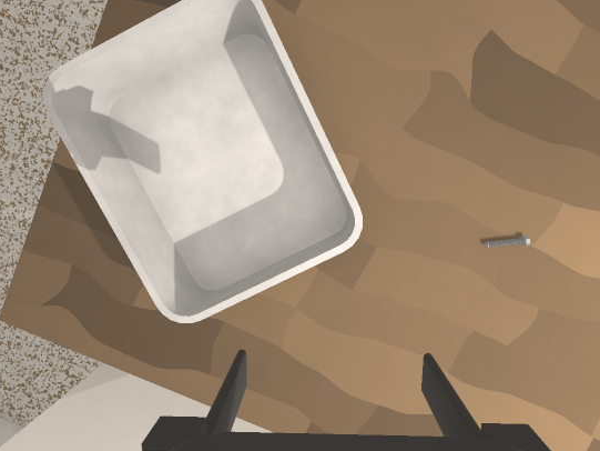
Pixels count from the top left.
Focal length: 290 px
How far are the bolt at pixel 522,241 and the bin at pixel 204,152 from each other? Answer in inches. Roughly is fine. approx 13 in
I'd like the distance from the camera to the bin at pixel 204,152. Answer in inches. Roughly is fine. 12 in or so.
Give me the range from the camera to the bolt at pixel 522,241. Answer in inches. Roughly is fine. That's 11 in.
